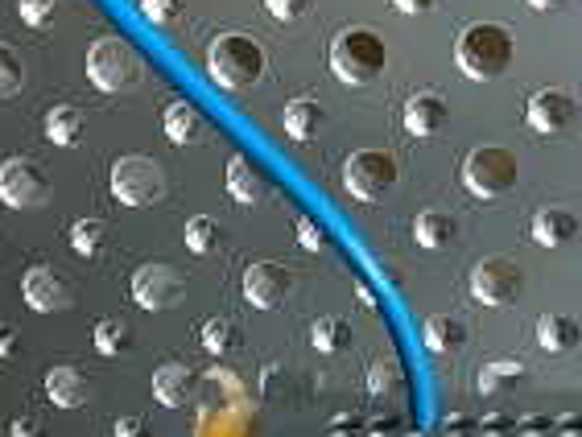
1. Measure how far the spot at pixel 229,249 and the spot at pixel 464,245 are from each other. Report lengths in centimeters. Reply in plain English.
The vector from the spot at pixel 229,249 to the spot at pixel 464,245 has a length of 4.1 cm.
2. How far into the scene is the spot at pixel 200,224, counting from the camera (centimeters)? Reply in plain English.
The spot at pixel 200,224 lies at roughly 22.1 cm from the camera.
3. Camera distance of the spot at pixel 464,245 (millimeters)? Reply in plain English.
Relative to the camera, the spot at pixel 464,245 sits at a depth of 209 mm.
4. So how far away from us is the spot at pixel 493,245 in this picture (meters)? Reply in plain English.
The distance from the camera to the spot at pixel 493,245 is 0.207 m.
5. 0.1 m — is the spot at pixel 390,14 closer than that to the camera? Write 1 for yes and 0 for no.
0
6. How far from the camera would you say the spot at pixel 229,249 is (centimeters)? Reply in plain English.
Looking through the camera, the spot at pixel 229,249 is about 21.8 cm away.
